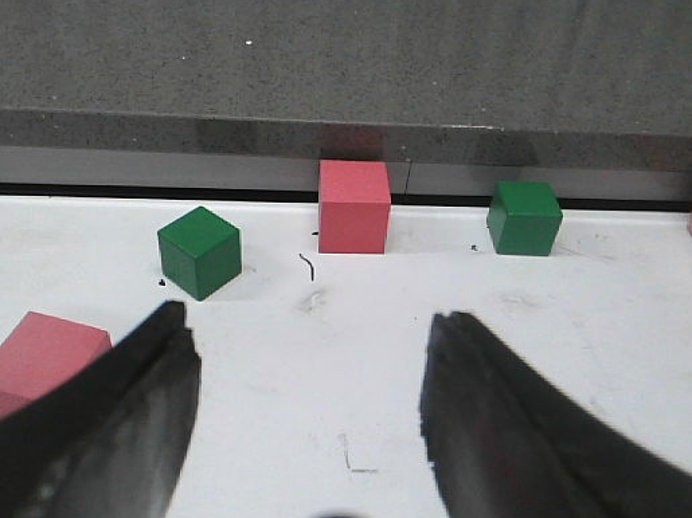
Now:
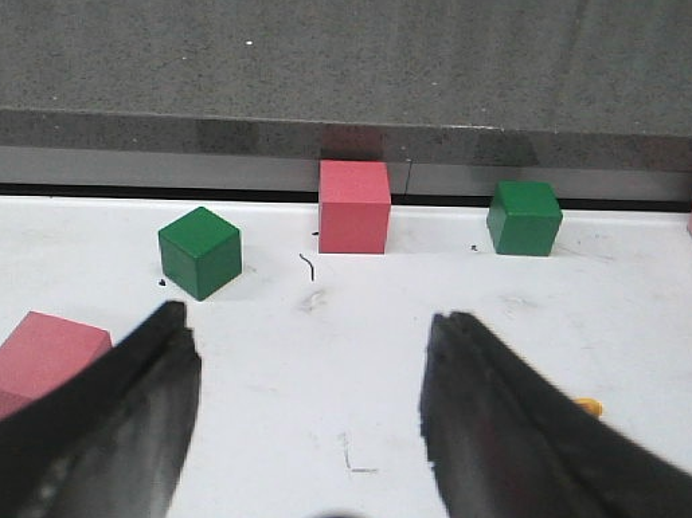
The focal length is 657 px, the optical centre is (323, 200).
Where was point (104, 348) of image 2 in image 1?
[103, 348]
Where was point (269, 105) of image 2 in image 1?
[269, 104]
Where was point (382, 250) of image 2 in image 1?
[382, 250]
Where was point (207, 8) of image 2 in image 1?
[207, 8]
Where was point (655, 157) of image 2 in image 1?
[655, 157]
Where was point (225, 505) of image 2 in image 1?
[224, 505]
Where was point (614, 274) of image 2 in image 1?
[614, 274]
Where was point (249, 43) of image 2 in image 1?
[248, 43]
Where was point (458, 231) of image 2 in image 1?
[459, 231]
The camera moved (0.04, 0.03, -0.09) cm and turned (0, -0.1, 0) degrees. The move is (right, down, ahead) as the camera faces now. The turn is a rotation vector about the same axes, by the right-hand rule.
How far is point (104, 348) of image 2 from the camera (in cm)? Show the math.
Same point in image 1: (103, 348)
Lens distortion: small
Corrected for the turn = (103, 348) rotated by (0, 0.1, 0) degrees = (104, 348)
Shift in x = 104 − 104 = 0 px, too small to triangulate
Depth ≈ 43.4 cm
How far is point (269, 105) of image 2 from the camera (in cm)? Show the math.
Same point in image 1: (269, 104)
Lens distortion: small
Corrected for the turn = (269, 104) rotated by (0, 0.1, 0) degrees = (270, 104)
Shift in x = 270 − 269 = 1 px, too small to triangulate
Depth ≈ 60.2 cm
